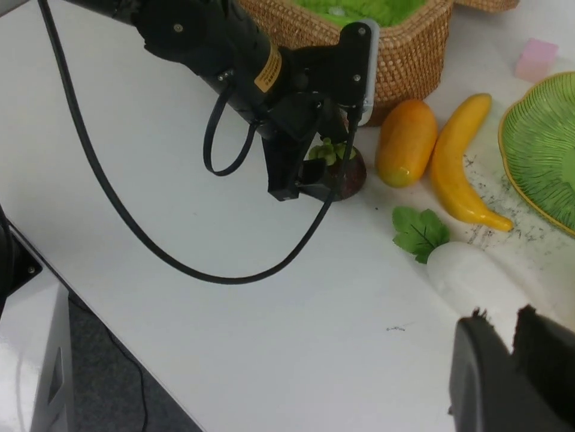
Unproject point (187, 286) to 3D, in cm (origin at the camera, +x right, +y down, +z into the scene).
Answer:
(-10.2, 7.2, 55.3)

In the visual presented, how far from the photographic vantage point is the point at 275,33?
0.630 m

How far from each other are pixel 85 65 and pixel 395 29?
1.537 ft

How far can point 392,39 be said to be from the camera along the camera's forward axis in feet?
1.807

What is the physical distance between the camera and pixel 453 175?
1.843ft

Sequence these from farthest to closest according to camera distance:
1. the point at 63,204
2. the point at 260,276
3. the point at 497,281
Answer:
1. the point at 63,204
2. the point at 260,276
3. the point at 497,281

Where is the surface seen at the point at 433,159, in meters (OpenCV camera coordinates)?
(0.157, -0.061, 0.585)

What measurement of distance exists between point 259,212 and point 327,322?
5.95 inches

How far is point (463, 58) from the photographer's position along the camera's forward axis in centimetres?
71.5

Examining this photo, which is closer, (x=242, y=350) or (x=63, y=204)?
(x=242, y=350)

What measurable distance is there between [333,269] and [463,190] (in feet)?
0.509

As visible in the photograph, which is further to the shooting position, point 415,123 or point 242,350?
point 415,123

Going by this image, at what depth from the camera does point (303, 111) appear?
17.50 inches

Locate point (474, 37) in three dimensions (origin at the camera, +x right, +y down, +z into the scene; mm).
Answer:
(251, -239, 738)

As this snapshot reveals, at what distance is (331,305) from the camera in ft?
1.710

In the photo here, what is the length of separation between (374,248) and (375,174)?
0.320 ft

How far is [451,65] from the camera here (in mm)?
710

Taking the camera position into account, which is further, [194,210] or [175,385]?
[194,210]

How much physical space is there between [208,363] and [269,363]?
0.189ft

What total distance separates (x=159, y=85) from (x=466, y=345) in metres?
0.711

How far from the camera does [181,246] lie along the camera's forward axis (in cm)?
58.3

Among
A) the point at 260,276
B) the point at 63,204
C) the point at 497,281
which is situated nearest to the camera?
the point at 497,281

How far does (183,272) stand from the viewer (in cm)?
56.3
